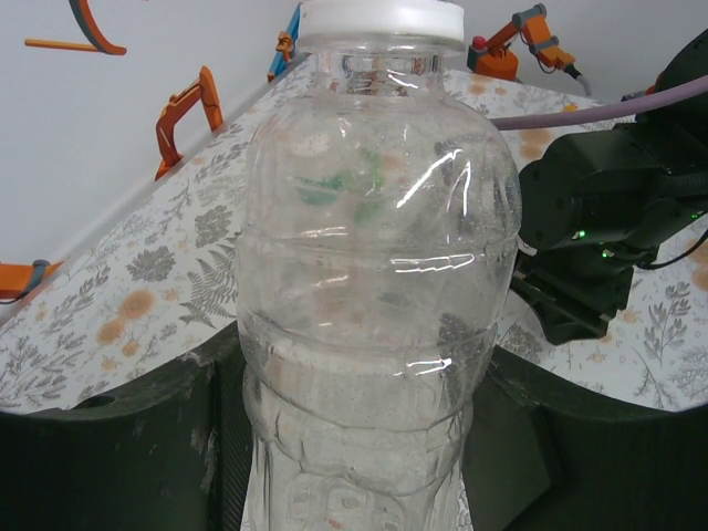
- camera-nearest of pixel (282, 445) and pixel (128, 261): Pixel (282, 445)
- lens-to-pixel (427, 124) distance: 0.086 m
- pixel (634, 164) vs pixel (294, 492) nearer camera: Pixel (294, 492)
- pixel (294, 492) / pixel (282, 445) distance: 0.011 m
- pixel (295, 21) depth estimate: 0.829 m
